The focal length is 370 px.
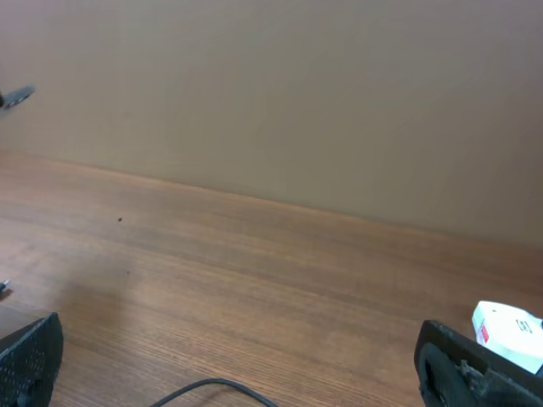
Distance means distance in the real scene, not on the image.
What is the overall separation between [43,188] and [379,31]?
596 millimetres

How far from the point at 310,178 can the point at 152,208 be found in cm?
26.7

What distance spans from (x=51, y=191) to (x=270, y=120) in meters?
0.397

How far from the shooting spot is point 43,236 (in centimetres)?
47.2

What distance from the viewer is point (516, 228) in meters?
0.584

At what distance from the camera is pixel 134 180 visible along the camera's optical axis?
2.229 ft

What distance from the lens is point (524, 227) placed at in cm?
58.0

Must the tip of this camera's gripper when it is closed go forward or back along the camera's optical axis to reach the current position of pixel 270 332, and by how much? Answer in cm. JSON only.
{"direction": "forward", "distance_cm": 26.6}

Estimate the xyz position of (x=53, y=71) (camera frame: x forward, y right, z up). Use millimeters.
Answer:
(655, -411, 250)

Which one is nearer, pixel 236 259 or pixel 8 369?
pixel 8 369

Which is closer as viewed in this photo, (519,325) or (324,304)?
(519,325)

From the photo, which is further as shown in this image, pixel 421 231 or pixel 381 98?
pixel 421 231

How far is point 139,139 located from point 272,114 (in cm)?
26.0

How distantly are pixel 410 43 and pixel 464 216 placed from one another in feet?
0.899

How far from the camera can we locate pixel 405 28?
51.1 cm

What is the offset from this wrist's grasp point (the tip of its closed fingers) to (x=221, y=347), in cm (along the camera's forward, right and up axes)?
(24.0, -3.8, -9.8)

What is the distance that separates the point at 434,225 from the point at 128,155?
0.559 m

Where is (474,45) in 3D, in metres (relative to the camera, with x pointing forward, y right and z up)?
(0.502, 0.266, 0.208)

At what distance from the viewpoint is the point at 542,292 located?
1.563 feet

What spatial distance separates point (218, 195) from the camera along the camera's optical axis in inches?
25.77

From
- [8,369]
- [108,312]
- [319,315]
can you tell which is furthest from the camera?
[319,315]

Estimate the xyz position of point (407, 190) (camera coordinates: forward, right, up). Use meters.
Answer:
(0.598, 0.213, 0.021)

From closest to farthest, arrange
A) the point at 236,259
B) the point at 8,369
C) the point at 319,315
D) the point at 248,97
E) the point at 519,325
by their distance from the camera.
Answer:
the point at 8,369 → the point at 519,325 → the point at 319,315 → the point at 236,259 → the point at 248,97

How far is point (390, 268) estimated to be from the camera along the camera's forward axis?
491 millimetres

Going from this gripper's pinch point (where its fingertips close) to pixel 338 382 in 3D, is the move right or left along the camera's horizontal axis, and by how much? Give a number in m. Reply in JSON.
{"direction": "right", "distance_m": 0.065}

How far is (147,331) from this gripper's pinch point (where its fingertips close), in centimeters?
28.4

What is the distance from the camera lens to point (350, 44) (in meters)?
0.534
